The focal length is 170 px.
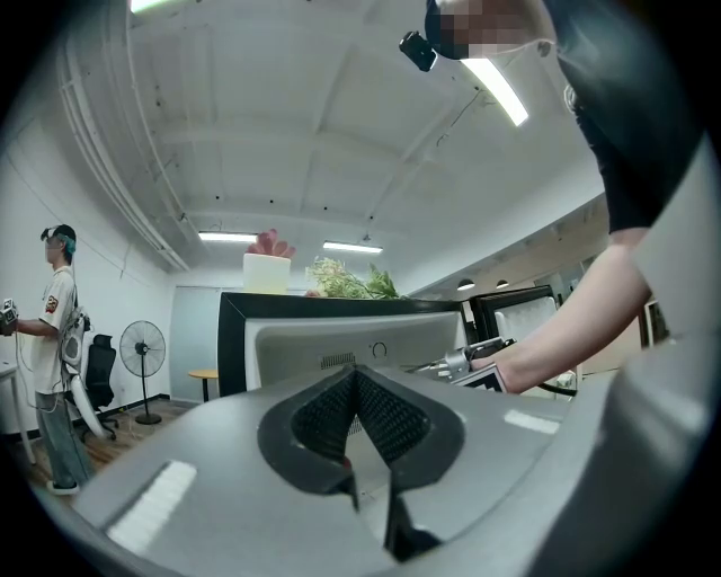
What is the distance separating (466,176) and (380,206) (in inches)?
75.99

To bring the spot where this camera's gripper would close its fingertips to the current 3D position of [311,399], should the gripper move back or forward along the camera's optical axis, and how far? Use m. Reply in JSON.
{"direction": "back", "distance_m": 0.042}

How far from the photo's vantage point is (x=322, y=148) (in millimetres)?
2233

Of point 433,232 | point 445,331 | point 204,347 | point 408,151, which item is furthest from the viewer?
point 433,232

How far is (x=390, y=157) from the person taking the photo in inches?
99.21

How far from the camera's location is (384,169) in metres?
2.756

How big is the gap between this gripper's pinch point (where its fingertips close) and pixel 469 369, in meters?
0.173

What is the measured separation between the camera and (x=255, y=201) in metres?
2.905

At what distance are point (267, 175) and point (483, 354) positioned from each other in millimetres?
3532

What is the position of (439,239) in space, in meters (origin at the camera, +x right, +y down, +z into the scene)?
(2.027, -1.178, 3.964)

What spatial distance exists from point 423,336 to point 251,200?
3846mm

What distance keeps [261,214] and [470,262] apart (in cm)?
454.6

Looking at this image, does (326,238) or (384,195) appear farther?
(326,238)

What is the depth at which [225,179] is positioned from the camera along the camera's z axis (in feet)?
7.449

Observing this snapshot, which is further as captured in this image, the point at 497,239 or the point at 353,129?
the point at 497,239

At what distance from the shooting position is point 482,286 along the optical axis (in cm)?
418.7

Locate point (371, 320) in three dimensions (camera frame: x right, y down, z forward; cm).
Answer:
(1.4, 4.1, 19.8)

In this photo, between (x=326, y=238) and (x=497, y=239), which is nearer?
(x=497, y=239)

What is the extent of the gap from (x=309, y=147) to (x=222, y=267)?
10.886 ft

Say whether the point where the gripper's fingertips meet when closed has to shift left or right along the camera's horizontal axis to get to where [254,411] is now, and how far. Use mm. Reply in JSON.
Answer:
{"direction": "left", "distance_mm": 50}

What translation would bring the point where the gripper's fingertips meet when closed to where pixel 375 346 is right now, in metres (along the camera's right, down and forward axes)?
(0.036, 0.109, 0.332)

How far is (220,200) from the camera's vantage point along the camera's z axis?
8.538 feet

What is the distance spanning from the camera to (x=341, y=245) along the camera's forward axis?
3.275 metres

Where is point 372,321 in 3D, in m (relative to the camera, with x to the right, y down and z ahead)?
(0.016, 0.042, 0.199)

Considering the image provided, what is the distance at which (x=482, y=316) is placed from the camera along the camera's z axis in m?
0.298

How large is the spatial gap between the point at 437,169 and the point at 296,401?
3742 millimetres

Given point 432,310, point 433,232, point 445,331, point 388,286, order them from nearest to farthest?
point 432,310 → point 388,286 → point 445,331 → point 433,232
